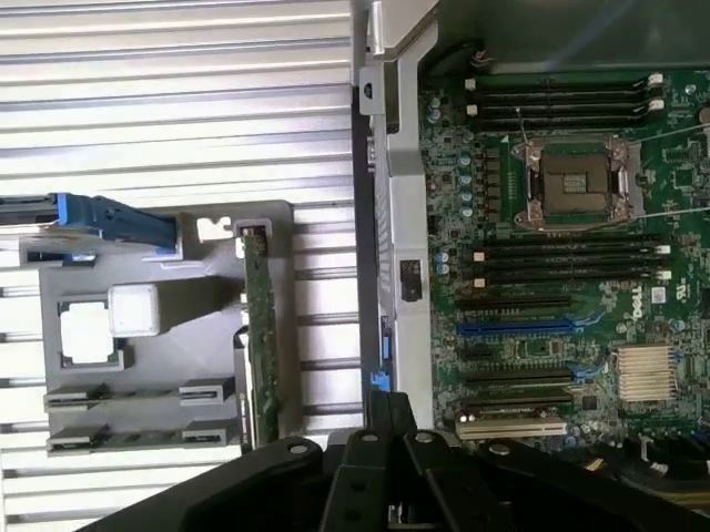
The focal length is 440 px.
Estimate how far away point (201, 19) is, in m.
0.377
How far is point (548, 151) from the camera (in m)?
0.353
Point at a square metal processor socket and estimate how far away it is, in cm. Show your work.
Location: (575, 177)
Edge pixels: (543, 183), (609, 180)
Size in the image = sqrt((609 - 543)^2 + (183 - 180)^2) = 66 px
Actual size ≈ 5.4 cm
Distance = focal length * actual size / size in the image = 440 * 5.4 / 66 = 36.0 cm
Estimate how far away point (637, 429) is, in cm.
35.9
